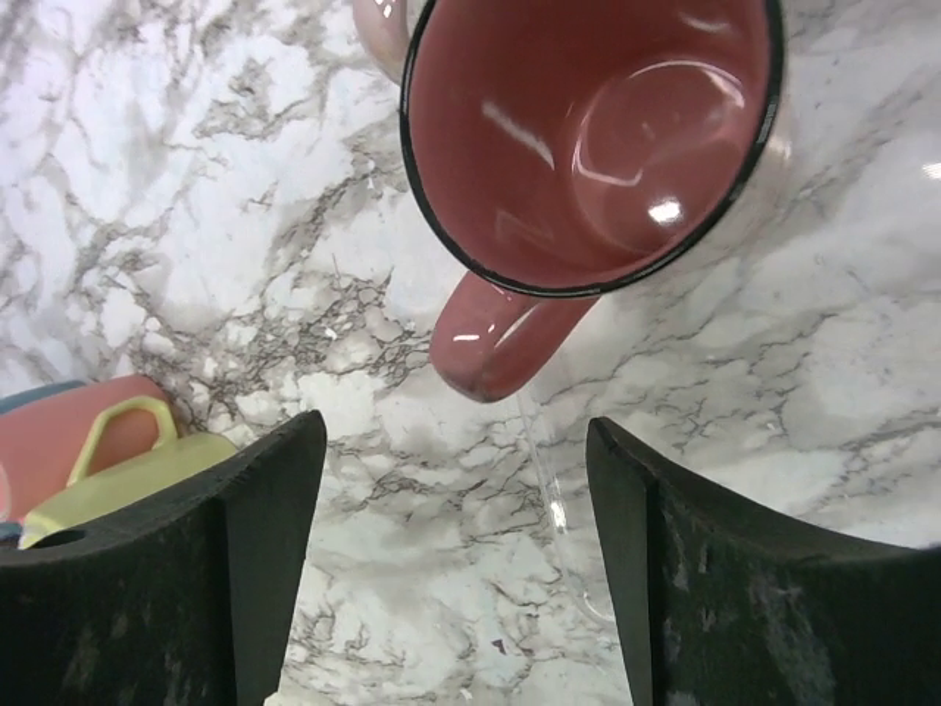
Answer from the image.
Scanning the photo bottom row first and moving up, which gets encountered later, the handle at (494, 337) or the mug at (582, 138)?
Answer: The mug
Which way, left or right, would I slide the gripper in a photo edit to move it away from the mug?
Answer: Left
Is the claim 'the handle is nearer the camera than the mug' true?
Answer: Yes
